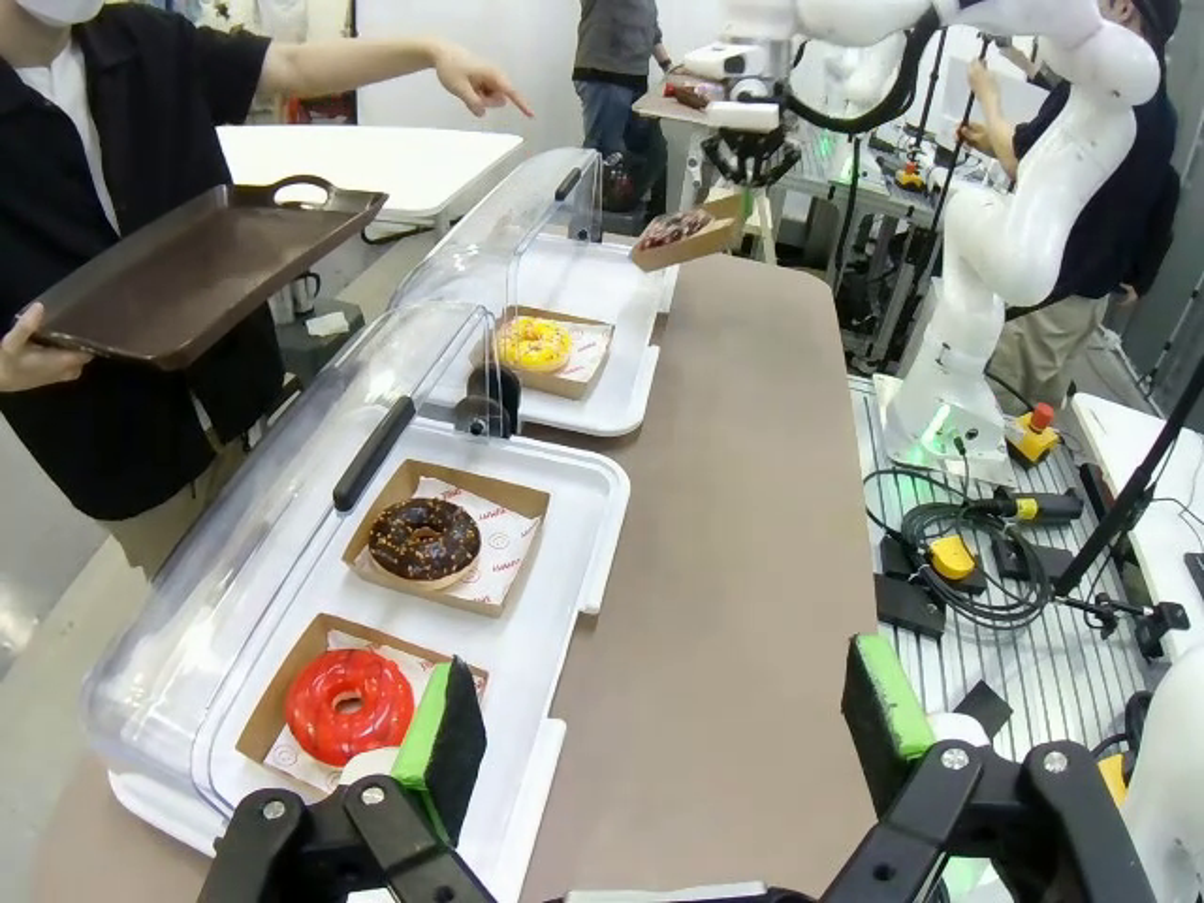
1. Does a band rising from the image's bottom edge touch the chocolate donut at (424,540) before it touches the red-glazed donut at (335,728)?
no
2. Which way should a virtual pan shift the view, right or left, so that the brown cardboard box at (266,725) drifts toward the centre?
left
3. In an unaltered print of this photo, which half, right or left, should you tell a friend to check for the red-glazed donut at (335,728)?
left
4. For someone being photographed and looking back at this camera, is the brown cardboard box at (266,725) on their left or right?
right
